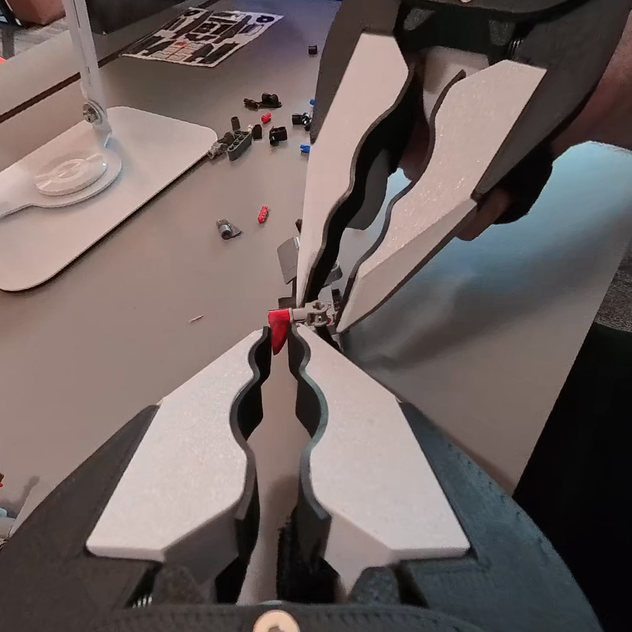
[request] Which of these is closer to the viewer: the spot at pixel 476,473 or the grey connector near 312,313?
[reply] the spot at pixel 476,473
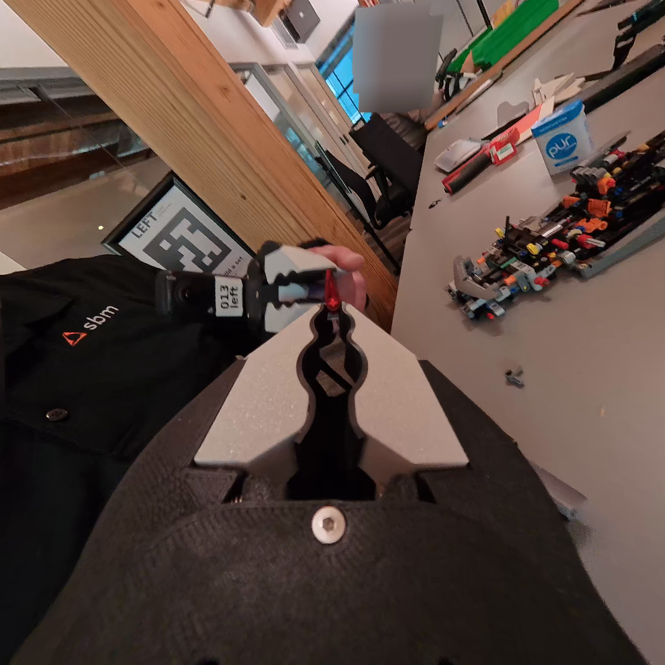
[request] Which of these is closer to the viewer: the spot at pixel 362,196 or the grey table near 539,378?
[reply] the grey table near 539,378
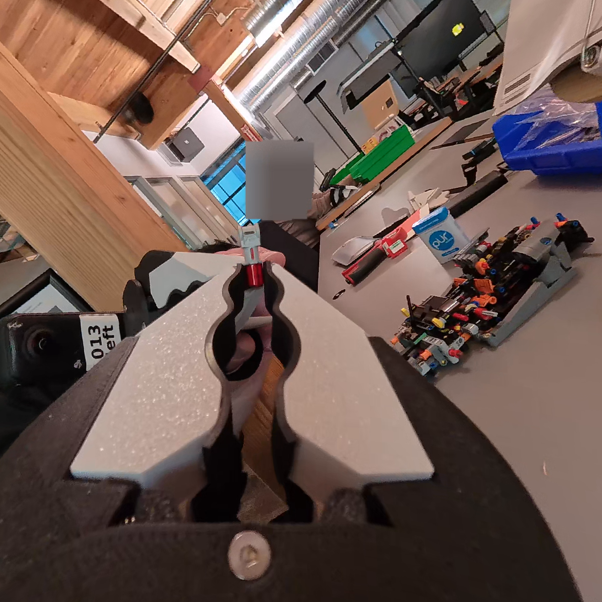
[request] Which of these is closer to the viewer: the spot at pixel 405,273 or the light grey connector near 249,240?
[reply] the light grey connector near 249,240
